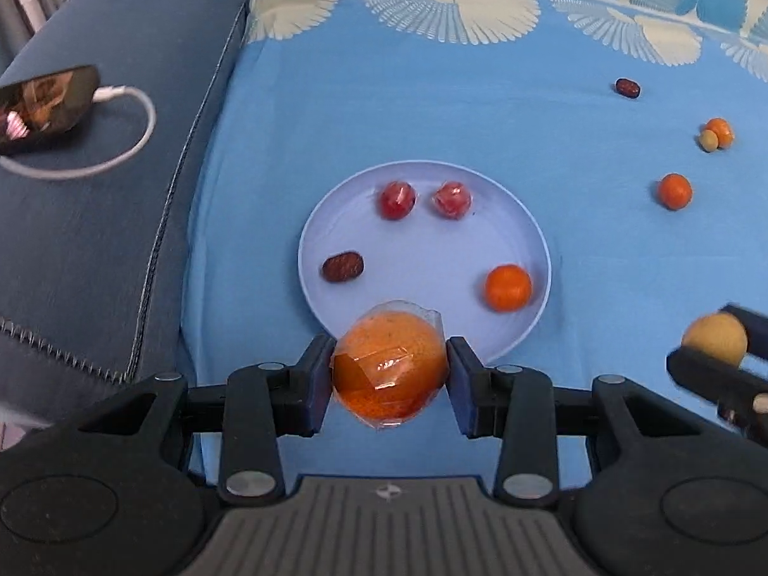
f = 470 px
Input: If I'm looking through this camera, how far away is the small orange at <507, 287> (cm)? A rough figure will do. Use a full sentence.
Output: Relative to the camera, the small orange at <507, 287> sits at a depth of 35 centimetres.
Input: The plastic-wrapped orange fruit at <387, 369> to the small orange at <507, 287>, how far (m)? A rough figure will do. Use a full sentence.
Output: The segment joining the plastic-wrapped orange fruit at <387, 369> and the small orange at <507, 287> has a length of 0.24 metres.
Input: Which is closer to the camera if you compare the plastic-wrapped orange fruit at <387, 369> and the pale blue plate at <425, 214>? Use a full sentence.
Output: Between the pale blue plate at <425, 214> and the plastic-wrapped orange fruit at <387, 369>, the nearer to the camera turns out to be the plastic-wrapped orange fruit.
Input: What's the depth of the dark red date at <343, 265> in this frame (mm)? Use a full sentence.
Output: The depth of the dark red date at <343, 265> is 364 millimetres.
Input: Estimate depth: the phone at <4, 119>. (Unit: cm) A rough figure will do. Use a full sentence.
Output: The estimated depth of the phone at <4, 119> from the camera is 24 centimetres.
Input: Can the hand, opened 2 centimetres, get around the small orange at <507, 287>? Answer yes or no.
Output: no
